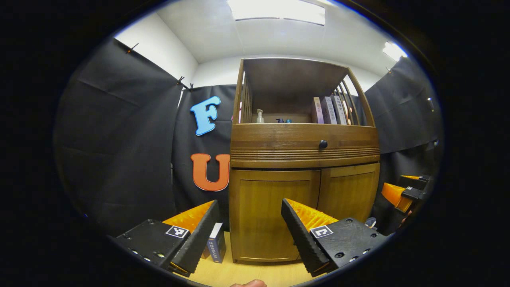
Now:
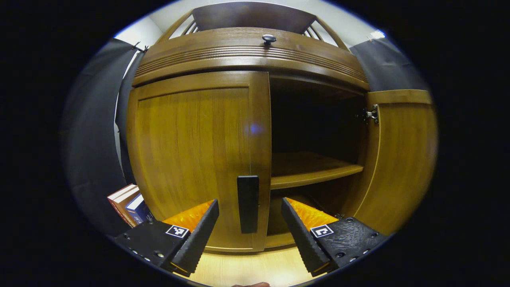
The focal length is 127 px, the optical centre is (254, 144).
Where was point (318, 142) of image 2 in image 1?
hidden
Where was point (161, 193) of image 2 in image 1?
[248, 230]
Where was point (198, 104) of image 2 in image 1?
[284, 188]
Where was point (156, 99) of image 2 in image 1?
[257, 182]
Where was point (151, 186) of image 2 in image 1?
[241, 226]
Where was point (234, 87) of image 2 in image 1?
[303, 179]
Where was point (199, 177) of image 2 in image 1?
[278, 221]
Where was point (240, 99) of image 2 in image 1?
[305, 185]
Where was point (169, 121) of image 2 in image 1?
[266, 195]
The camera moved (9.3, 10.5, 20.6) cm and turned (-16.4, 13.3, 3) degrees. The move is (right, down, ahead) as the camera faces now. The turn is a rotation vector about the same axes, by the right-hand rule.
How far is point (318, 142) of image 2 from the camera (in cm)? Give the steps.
Same point in image 1: hidden, so can't triangulate
Depth by eye ≈ 44.7 cm
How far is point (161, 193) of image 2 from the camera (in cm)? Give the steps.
Same point in image 1: (248, 230)
Lens distortion: too large to triangulate
Depth by eye ≈ 18.3 cm
